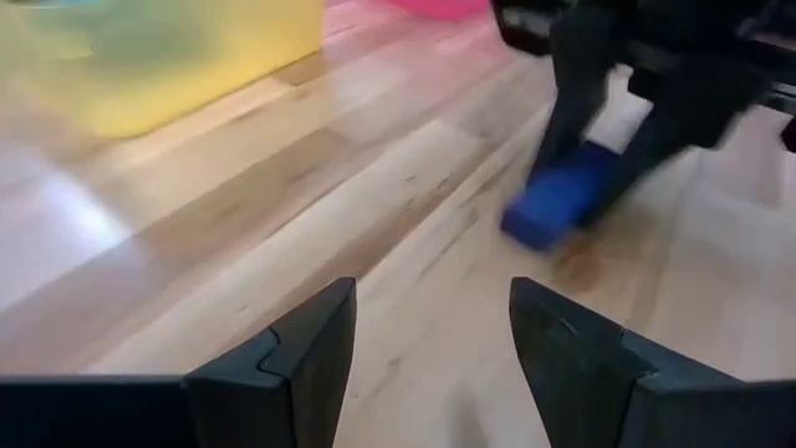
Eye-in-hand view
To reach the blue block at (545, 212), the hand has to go right.
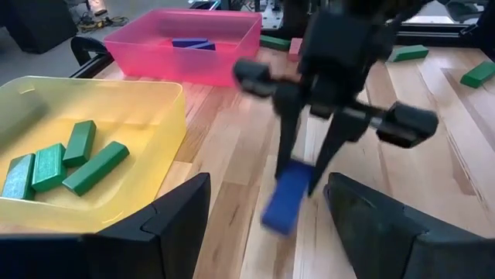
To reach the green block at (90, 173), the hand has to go left.
